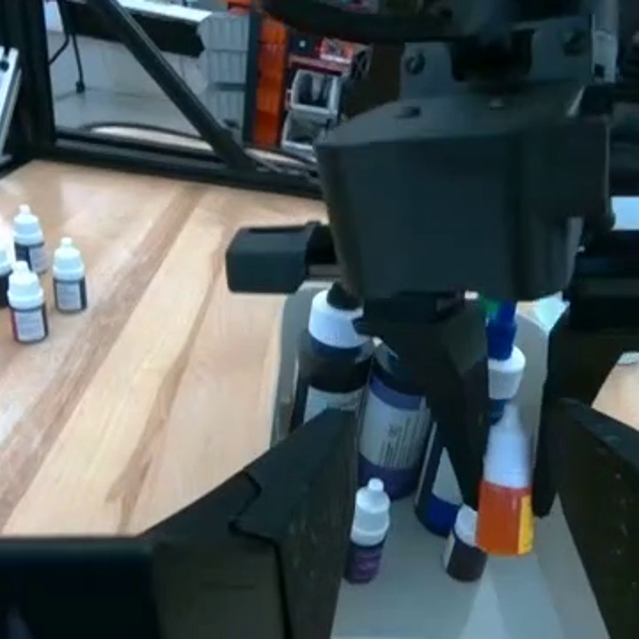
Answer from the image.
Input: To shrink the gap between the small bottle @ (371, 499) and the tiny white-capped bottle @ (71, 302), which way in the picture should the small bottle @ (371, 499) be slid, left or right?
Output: Left.
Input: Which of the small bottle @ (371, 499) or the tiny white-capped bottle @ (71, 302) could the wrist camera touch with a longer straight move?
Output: The tiny white-capped bottle.
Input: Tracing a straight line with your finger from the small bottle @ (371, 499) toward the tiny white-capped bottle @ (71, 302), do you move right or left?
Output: Left.
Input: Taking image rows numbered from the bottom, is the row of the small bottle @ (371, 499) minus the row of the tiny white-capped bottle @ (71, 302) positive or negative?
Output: Negative.
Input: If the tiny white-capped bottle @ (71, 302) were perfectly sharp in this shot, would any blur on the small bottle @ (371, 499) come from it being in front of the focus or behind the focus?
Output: In front of the focus.
